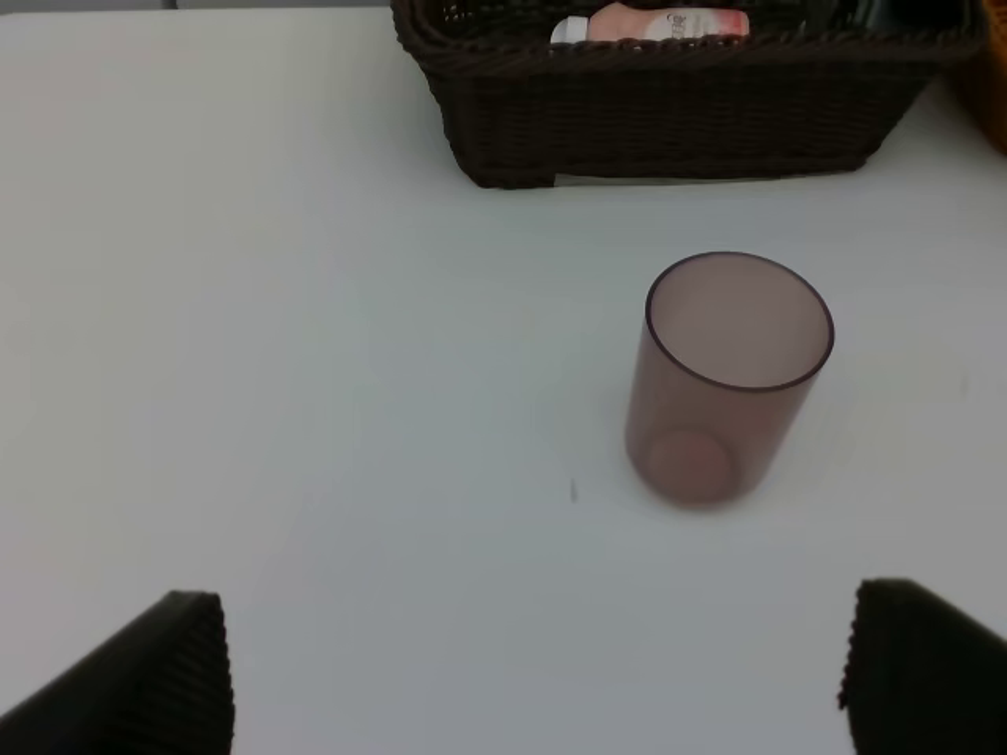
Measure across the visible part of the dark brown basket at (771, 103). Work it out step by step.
Physical span ≈ 24.7 cm
Edges: (435, 94), (916, 94)
Span in pixels = 916 − 435 = 481 px
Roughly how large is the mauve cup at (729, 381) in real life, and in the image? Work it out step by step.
Physical span ≈ 10.4 cm
Edges: (711, 502), (750, 255)
Span in pixels = √((750 − 711)² + (502 − 255)²) = 250 px
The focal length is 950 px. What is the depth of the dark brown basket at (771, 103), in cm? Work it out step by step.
Distance = focal length × physical span / span in pixels = 950 × 24.7 / 481 = 48.8 cm
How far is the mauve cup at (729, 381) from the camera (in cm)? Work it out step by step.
Distance = focal length × physical span / span in pixels = 950 × 10.4 / 250 = 39.5 cm
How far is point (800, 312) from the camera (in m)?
0.36
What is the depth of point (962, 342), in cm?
47.4
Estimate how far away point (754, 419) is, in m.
0.34
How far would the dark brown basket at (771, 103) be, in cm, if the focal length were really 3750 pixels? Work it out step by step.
Distance = focal length × physical span / span in pixels = 3750 × 24.7 / 481 = 192.6 cm
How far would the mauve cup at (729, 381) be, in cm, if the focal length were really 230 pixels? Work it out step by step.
Distance = focal length × physical span / span in pixels = 230 × 10.4 / 250 = 9.6 cm
